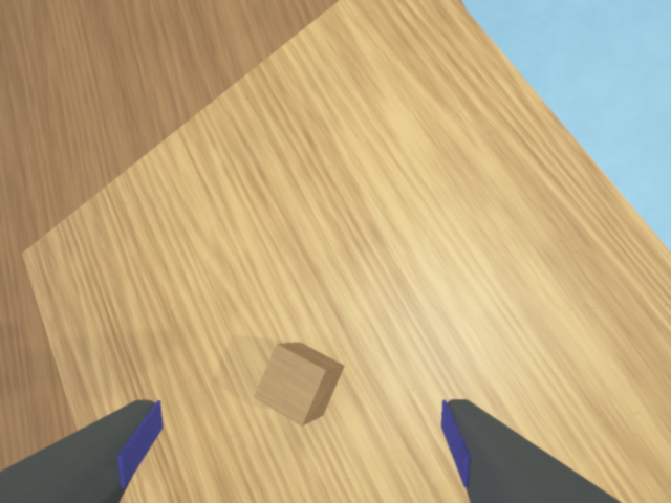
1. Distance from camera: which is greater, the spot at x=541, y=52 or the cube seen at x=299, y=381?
the spot at x=541, y=52
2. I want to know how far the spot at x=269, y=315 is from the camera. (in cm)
30.3cm
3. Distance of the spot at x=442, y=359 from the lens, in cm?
26.2cm
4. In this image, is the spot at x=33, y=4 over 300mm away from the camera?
yes
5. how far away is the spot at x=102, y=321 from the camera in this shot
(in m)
0.350m
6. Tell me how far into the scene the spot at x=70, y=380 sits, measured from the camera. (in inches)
13.8in
